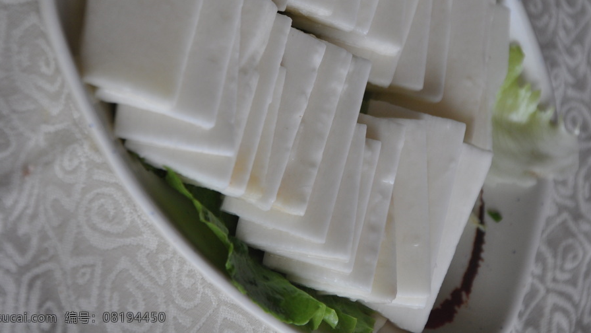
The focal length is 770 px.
measured depth of the green lettuce leaf at pixel (528, 133): 28 centimetres.
